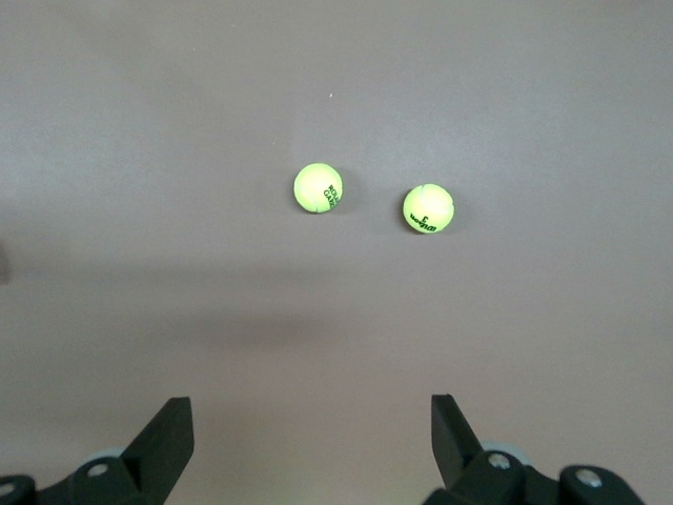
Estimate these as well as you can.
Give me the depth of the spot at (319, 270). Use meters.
0.618 m
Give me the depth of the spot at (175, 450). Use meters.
0.133 m
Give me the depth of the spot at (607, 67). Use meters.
0.566 m
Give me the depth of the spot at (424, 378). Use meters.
0.632 m
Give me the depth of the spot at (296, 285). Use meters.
0.622 m
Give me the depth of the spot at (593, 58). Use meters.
0.565 m
